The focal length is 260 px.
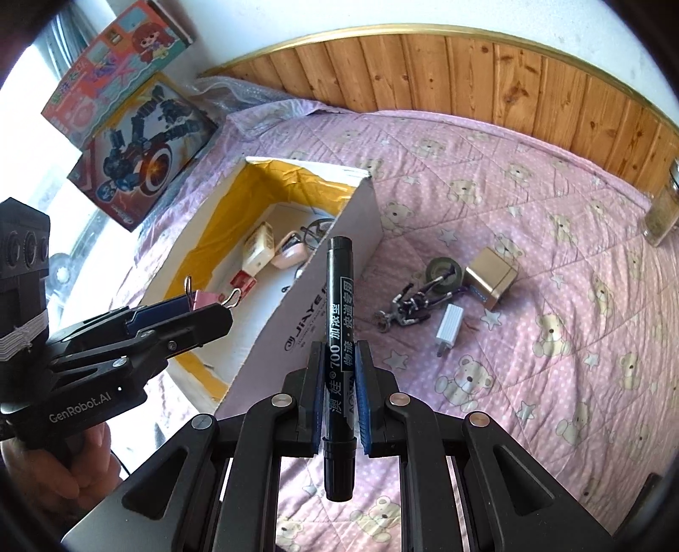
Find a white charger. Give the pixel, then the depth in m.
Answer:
(448,327), 0.263 m

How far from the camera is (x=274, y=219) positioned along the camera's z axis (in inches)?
17.58

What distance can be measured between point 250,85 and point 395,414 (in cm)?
81.8

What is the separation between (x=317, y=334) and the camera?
29.9cm

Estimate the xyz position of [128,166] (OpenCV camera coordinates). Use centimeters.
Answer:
(-62.4, -34.7, 54.4)

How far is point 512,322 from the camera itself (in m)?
0.264

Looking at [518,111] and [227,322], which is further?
[518,111]

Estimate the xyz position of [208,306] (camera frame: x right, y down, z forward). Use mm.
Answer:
(-68, 13, 127)

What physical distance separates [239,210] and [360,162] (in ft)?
0.788

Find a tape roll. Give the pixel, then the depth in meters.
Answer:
(441, 268), 0.315 meters

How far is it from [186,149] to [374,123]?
0.578 meters

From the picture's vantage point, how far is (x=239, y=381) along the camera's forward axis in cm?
20.1

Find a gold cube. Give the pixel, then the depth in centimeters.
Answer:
(492, 278), 25.3 centimeters

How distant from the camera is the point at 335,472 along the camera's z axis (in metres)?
0.095

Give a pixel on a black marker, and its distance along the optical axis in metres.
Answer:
(338, 339), 0.117 metres

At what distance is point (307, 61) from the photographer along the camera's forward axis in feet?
1.547

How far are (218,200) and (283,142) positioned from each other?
0.989 feet

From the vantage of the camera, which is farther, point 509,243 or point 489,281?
point 509,243

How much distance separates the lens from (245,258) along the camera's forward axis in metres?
0.380

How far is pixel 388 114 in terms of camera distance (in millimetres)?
512

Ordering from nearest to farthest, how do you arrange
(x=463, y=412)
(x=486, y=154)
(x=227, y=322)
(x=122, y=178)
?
(x=227, y=322)
(x=463, y=412)
(x=486, y=154)
(x=122, y=178)
